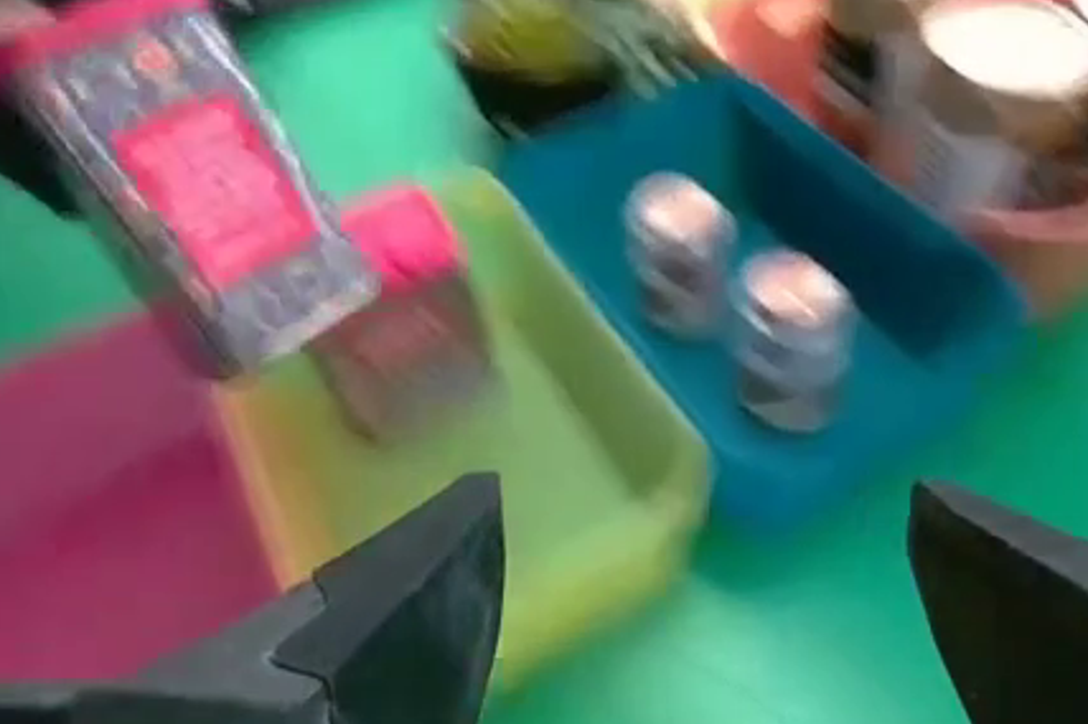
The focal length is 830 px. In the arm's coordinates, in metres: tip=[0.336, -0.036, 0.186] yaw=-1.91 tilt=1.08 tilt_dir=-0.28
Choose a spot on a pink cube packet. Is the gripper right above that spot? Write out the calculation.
Pink cube packet: pixel (402, 288)
Spot straight below the gripper: below the picture
Offset right in the picture ~ -0.107 m
Offset up in the picture ~ 0.155 m
Picture right, in the arm's axes = (cos(yaw), sin(yaw)) = (cos(-1.91), sin(-1.91)) = (-0.333, -0.943)
Picture up, in the arm's axes = (-sin(yaw), cos(yaw)) = (0.943, -0.333)
Move = offset right * picture right + offset up * picture up = -0.107 * (-0.333, -0.943) + 0.155 * (0.943, -0.333) = (0.182, 0.049) m
Target = tip + move = (0.336, -0.036) + (0.182, 0.049) = (0.518, 0.013) m
Length of the move = sqrt(0.182**2 + 0.049**2) = 0.188 m
Lined up (within 0.02 m)? 0.188 >= 0.02, so no
